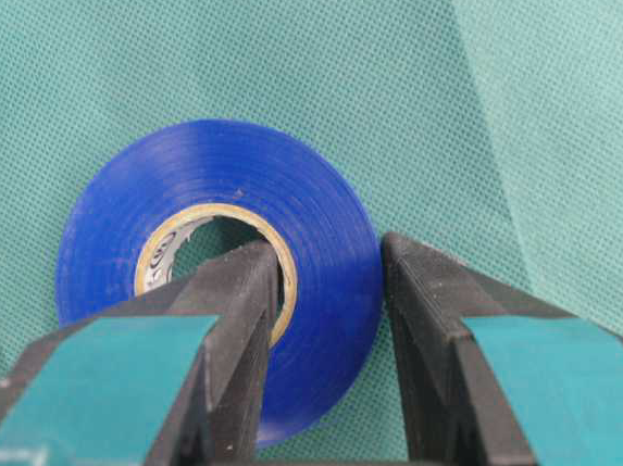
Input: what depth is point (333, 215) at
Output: roughly 0.145 meters
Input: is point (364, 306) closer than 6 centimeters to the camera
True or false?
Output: false
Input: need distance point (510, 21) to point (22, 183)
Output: roughly 0.124 meters
